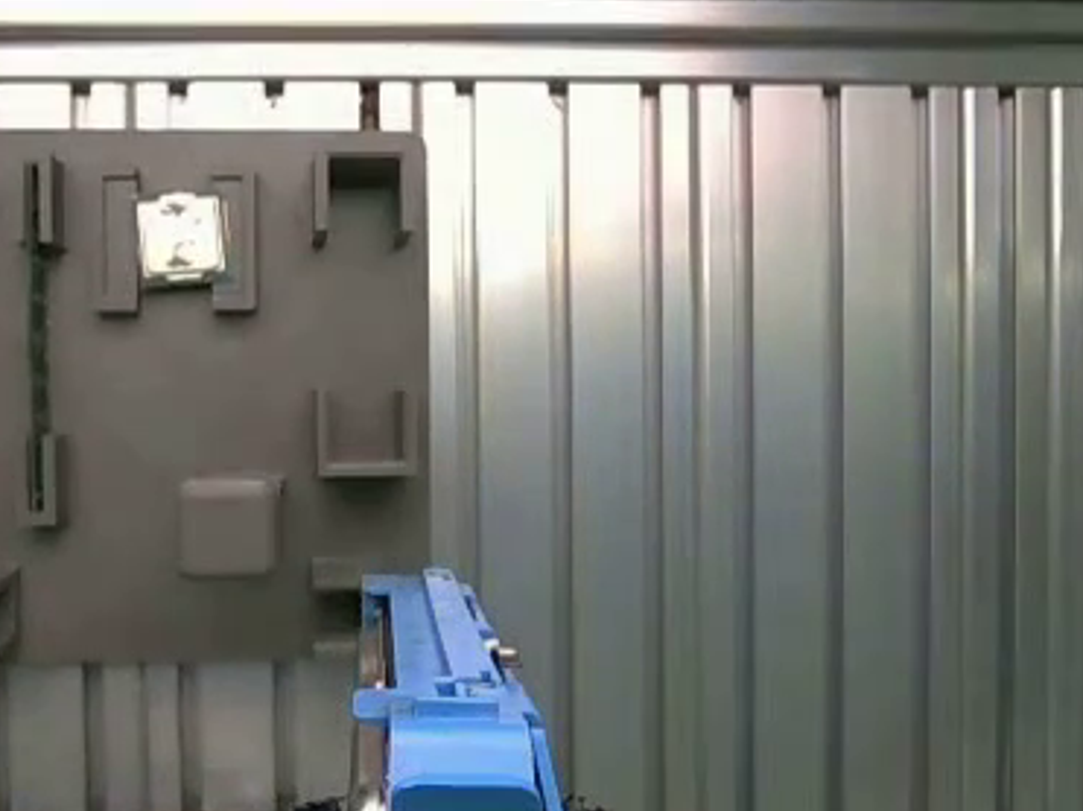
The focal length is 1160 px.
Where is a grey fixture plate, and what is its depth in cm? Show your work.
Position in the image: (176, 401)
Edges: (172, 130), (178, 664)
Apparent span = √((178 - 172)² + (664 - 130)²) = 534 px
Actual span ≈ 21.7 cm
Depth = focal length · actual span / apparent span = 1160 · 21.7 / 534 = 47.1 cm
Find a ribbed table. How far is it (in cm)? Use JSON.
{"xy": [848, 450], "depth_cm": 49.4}
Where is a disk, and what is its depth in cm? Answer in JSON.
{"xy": [453, 739], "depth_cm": 13.8}
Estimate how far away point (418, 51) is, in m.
0.48
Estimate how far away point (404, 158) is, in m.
0.45
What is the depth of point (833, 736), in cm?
49.8
